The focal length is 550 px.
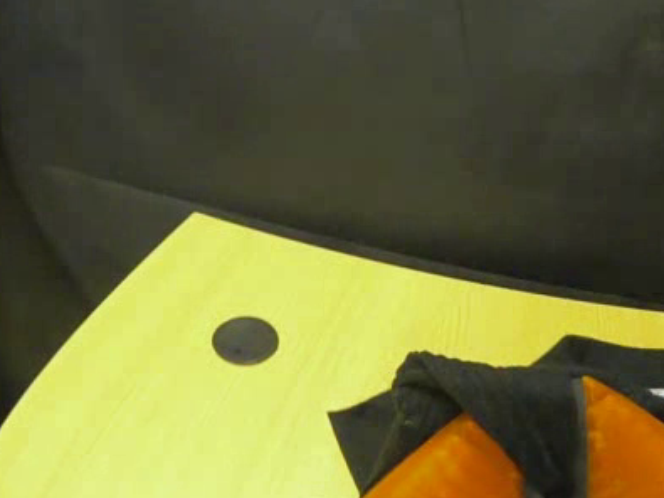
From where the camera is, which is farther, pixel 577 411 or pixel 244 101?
pixel 244 101

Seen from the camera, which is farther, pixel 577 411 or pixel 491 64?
pixel 491 64

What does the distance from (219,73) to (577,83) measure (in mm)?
352

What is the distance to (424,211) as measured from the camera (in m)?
0.512

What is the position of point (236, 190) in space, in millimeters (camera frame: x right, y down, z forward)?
(-109, -67, 593)

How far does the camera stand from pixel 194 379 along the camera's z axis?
1.321 feet

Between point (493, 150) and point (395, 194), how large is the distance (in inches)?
4.35

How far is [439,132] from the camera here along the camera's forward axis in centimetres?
45.7

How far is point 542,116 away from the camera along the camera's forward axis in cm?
41.0

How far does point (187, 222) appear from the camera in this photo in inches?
23.76

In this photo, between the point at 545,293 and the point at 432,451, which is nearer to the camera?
the point at 432,451

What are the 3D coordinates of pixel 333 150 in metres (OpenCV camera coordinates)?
(0.000, -0.106, 0.513)

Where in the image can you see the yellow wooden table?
(163, 448)

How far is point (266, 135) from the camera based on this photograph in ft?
1.753

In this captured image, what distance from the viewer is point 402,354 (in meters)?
0.423

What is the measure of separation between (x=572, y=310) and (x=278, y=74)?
14.66 inches

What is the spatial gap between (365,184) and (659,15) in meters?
0.323

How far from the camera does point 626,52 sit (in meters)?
0.347
